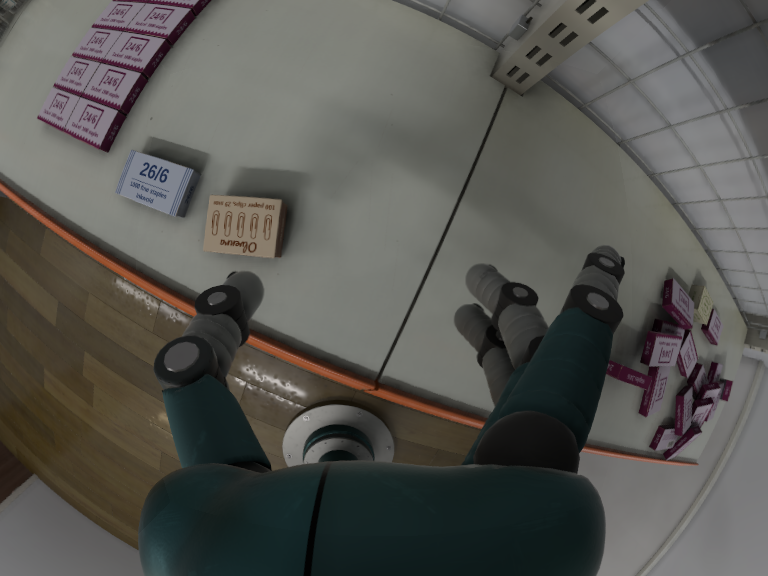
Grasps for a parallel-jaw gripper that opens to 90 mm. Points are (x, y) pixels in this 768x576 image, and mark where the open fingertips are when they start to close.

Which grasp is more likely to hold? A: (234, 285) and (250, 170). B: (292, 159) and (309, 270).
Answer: A

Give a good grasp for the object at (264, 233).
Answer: [[244, 271], [255, 184]]

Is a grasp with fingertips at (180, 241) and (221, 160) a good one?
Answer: No

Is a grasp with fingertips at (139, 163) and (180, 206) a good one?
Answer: No

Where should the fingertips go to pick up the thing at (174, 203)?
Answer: [[145, 220], [173, 148]]

